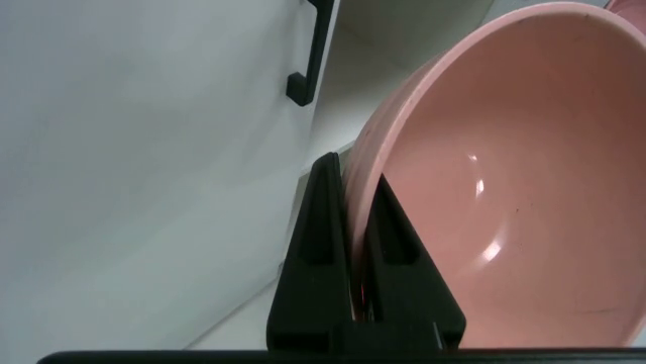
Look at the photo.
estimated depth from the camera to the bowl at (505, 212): 17.7 centimeters
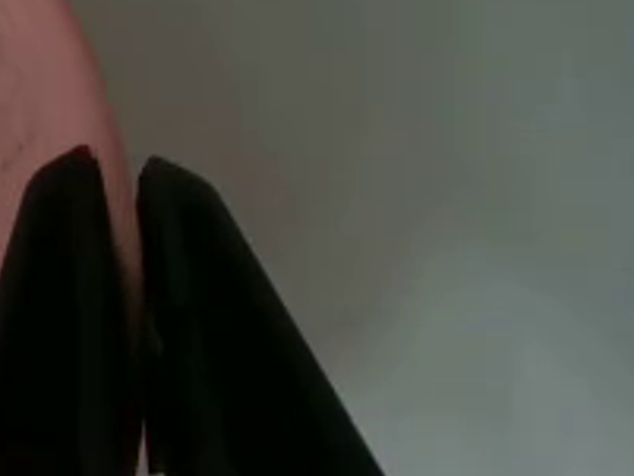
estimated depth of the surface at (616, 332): 14.6 centimeters
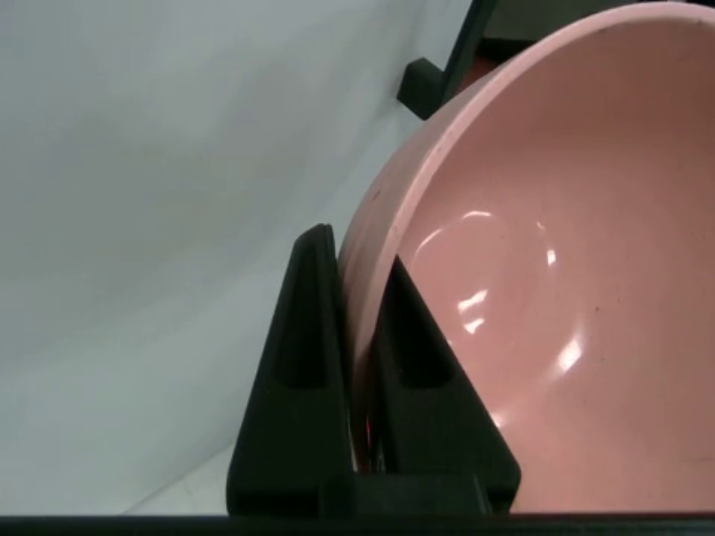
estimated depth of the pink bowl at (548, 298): 18.2 centimeters
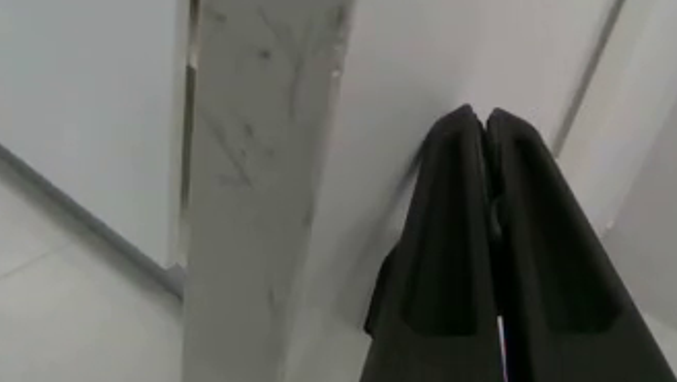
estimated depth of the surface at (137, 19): 74.8 centimeters
